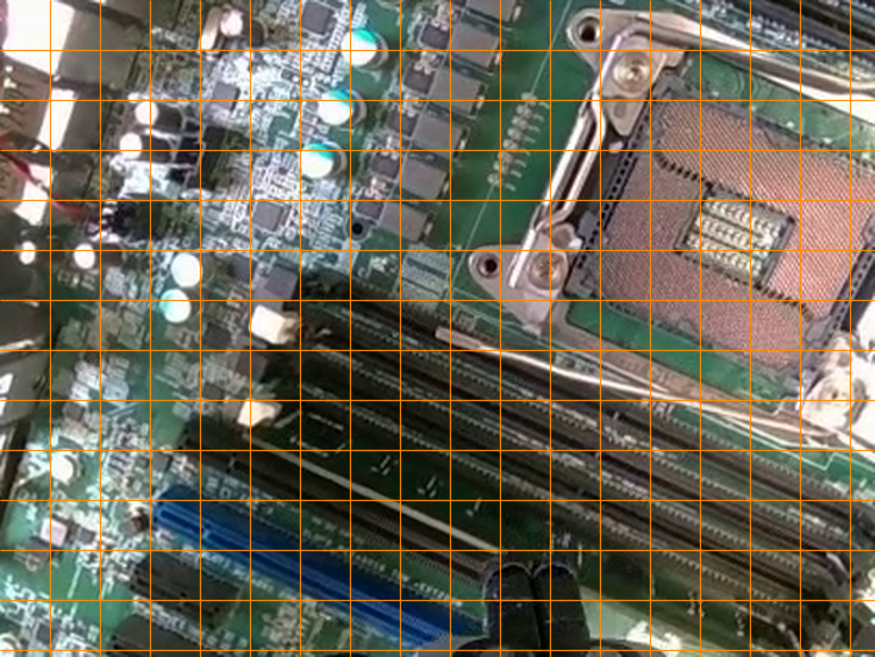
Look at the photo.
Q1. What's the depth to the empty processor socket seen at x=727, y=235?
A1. 0.186 m.

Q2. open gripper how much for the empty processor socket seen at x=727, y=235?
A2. 0.058 m.

